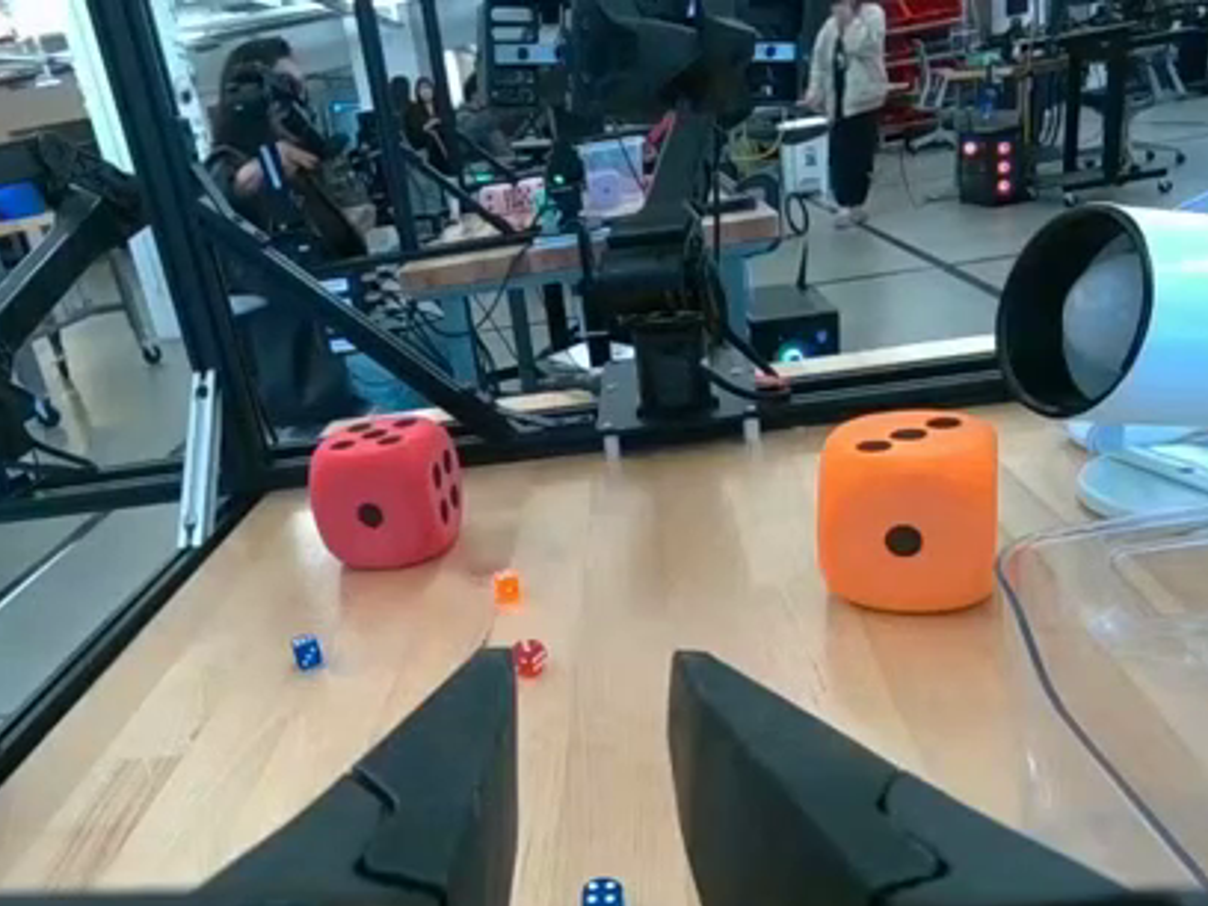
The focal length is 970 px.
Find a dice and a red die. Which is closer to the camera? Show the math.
Dice: at (910, 460), depth: about 44.8 cm
Red die: at (383, 469), depth: about 59.7 cm
Compare the depths: 44.8 < 59.7
Closer: dice
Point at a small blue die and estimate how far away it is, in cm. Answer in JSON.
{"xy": [599, 889], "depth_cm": 32.5}
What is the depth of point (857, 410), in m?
0.73
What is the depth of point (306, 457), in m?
0.82
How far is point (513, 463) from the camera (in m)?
0.77
